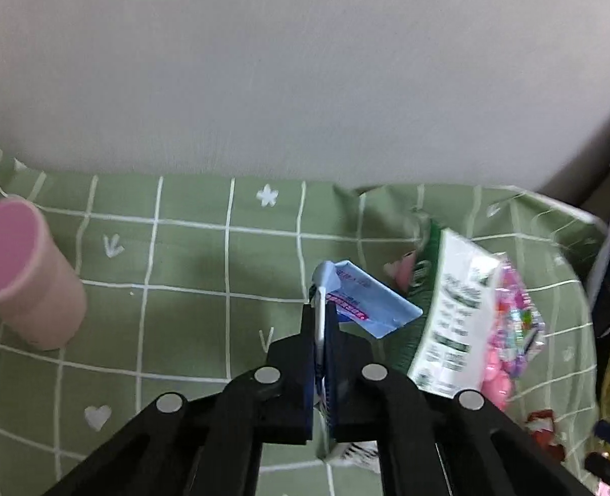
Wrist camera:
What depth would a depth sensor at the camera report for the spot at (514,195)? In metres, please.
0.222 m.
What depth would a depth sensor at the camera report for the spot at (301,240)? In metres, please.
0.214 m.
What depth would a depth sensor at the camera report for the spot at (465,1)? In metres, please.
0.116 m.
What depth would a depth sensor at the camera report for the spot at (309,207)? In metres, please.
0.223 m.
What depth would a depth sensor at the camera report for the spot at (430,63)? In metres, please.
0.153 m.
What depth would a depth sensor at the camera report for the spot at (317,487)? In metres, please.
0.129 m.
